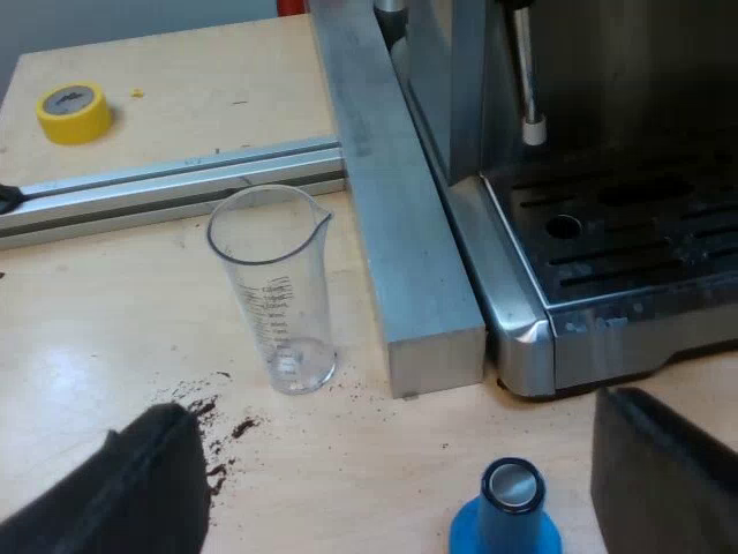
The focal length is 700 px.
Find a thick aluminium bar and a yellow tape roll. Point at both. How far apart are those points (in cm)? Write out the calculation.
Thick aluminium bar: pixel (404, 219), depth ≈ 40.8 cm
Yellow tape roll: pixel (74, 112), depth ≈ 55.3 cm
Gap across the image ≈ 27.2 cm
Depth gap = 55.3 - 40.8 = 14.5 cm
Distance = √(gap across the image² + depth gap²) = √(27.2² + 14.5²) = 30.8 cm
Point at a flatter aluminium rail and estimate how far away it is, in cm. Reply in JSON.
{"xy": [173, 185], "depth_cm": 48.2}
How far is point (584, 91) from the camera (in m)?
0.396
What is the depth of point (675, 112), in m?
0.419
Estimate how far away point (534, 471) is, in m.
0.276
